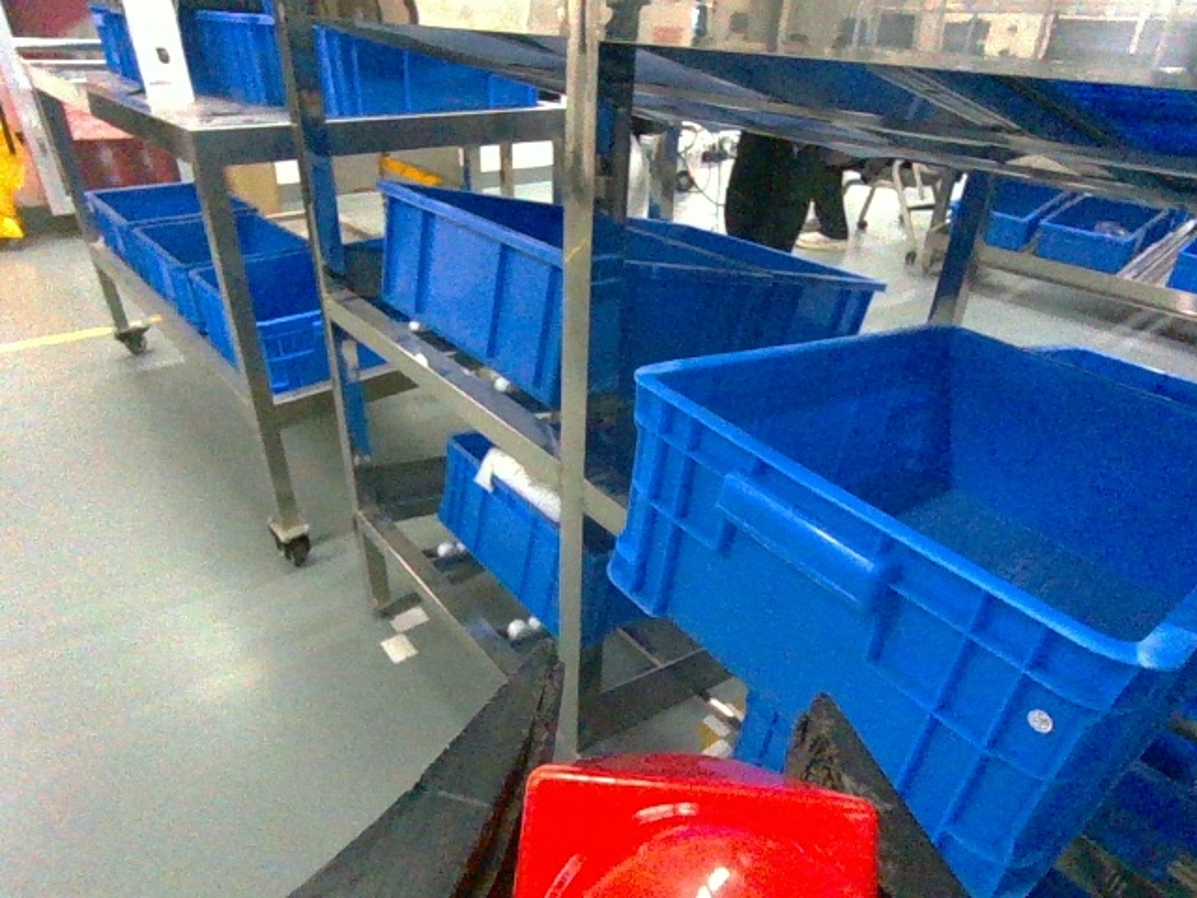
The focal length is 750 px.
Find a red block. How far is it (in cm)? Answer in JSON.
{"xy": [696, 831], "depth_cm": 6.2}
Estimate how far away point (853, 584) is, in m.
0.366
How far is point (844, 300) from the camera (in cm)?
119.0
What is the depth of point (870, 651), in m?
0.385
